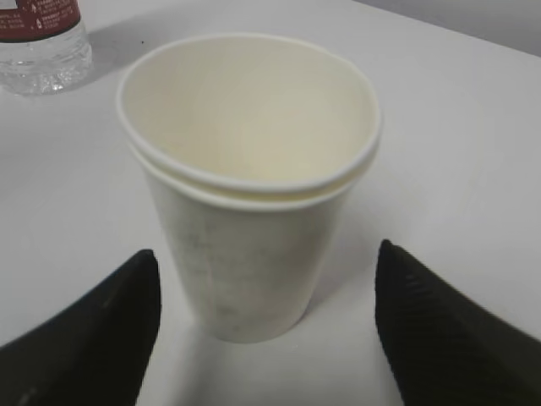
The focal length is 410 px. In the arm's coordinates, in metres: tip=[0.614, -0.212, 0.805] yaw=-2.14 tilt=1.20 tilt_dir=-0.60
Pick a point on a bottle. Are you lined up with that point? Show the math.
Bottle: pixel (46, 51)
Going straight down, the gripper lands at: (259, 329)
Offset right in the picture ≈ -0.128 m
Offset up in the picture ≈ 0.169 m
Picture right, in the arm's axes = (cos(yaw), sin(yaw)) = (cos(-2.14), sin(-2.14)) = (-0.539, -0.842)
Picture up, in the arm's axes = (-sin(yaw), cos(yaw)) = (0.842, -0.539)
Move = offset right × picture right + offset up × picture up = -0.128 × (-0.539, -0.842) + 0.169 × (0.842, -0.539) = (0.211, 0.017) m
New position = tip + move = (0.614, -0.212) + (0.211, 0.017) = (0.825, -0.195) m
Length of the move = √(0.211² + 0.017²) = 0.212 m
Lined up (within 0.02 m)? 0.212 ≥ 0.02, so no
